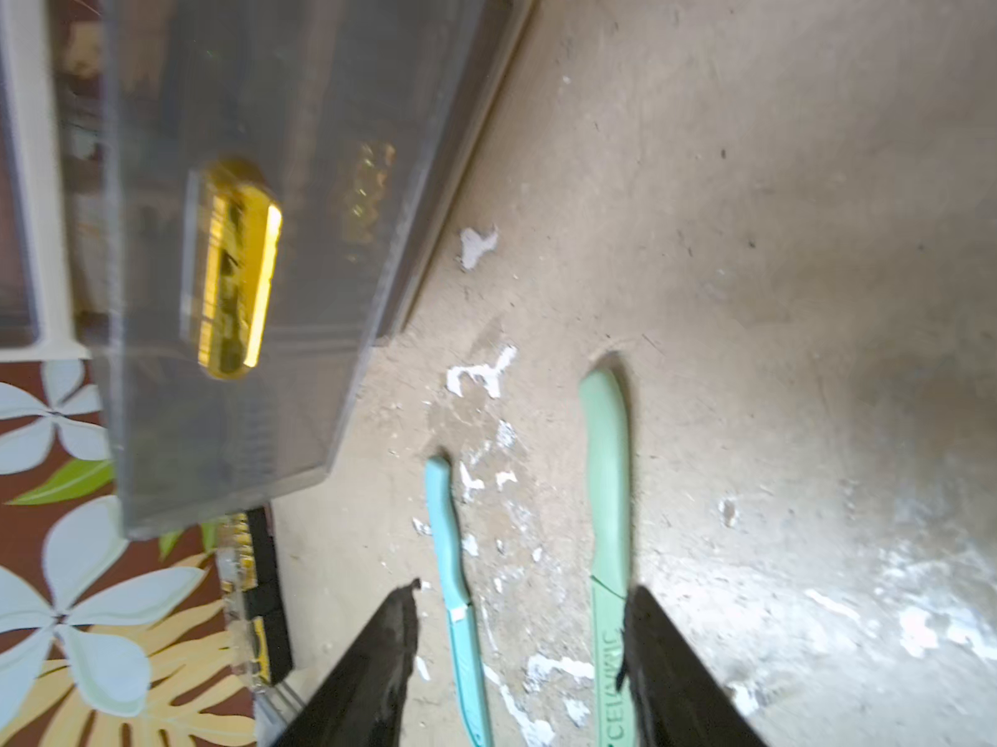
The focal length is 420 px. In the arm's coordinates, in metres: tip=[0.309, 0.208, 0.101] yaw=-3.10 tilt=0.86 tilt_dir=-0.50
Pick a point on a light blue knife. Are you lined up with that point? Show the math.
Light blue knife: pixel (448, 546)
Where the gripper would land, going straight down: (685, 505)
Gap right in the picture ≈ -0.139 m
Gap up in the picture ≈ -0.057 m
Picture right, in the arm's axes = (cos(yaw), sin(yaw)) = (cos(-3.10), sin(-3.10)) = (-0.999, -0.042)
Picture up, in the arm's axes = (-sin(yaw), cos(yaw)) = (0.042, -0.999)
Move = gap right × picture right + gap up × picture up = -0.139 × (-0.999, -0.042) + (-0.057) × (0.042, -0.999) = (0.136, 0.063) m
New position = tip + move = (0.309, 0.208) + (0.136, 0.063) = (0.445, 0.271) m
Distance to move = √(0.136² + 0.063²) = 0.150 m
Lined up (within 0.02 m)? 0.150 ≥ 0.02, so no
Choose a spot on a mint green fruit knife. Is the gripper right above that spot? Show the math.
Mint green fruit knife: pixel (601, 398)
Where the gripper would land, going straight down: (685, 505)
Gap right in the picture ≈ -0.032 m
Gap up in the picture ≈ 0.036 m
Picture right, in the arm's axes = (cos(yaw), sin(yaw)) = (cos(-3.10), sin(-3.10)) = (-0.999, -0.042)
Picture up, in the arm's axes = (-sin(yaw), cos(yaw)) = (0.042, -0.999)
Move = gap right × picture right + gap up × picture up = -0.032 × (-0.999, -0.042) + 0.036 × (0.042, -0.999) = (0.033, -0.035) m
New position = tip + move = (0.309, 0.208) + (0.033, -0.035) = (0.342, 0.173) m
Distance to move = √(0.033² + (-0.035)²) = 0.048 m
Lined up (within 0.02 m)? 0.048 ≥ 0.02, so no
